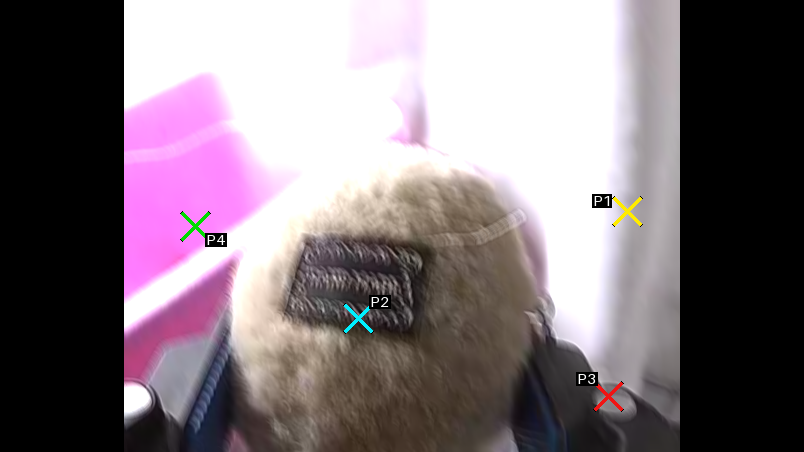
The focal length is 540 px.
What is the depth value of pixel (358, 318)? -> ~3.5 inches.
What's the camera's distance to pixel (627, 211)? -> ~9.5 inches.
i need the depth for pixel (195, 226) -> ~19.8 inches.
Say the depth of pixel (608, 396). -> ~3.2 inches.
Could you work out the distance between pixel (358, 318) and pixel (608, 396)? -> ~1.7 inches.
